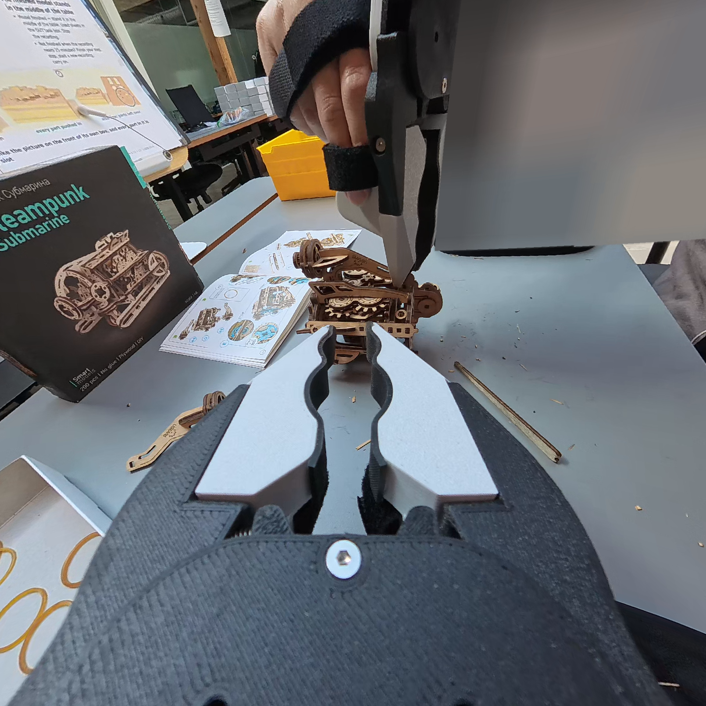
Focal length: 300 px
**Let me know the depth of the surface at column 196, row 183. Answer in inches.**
95.5 inches.

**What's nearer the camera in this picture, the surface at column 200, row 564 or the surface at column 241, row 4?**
The surface at column 200, row 564.

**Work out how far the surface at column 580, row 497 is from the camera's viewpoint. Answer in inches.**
6.5 inches.

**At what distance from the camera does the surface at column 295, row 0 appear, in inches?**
5.6 inches.

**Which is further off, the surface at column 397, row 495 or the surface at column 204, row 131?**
The surface at column 204, row 131.

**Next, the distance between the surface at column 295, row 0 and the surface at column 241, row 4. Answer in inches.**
300.0 inches.

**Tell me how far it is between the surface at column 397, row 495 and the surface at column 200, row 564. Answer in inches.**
1.7 inches.

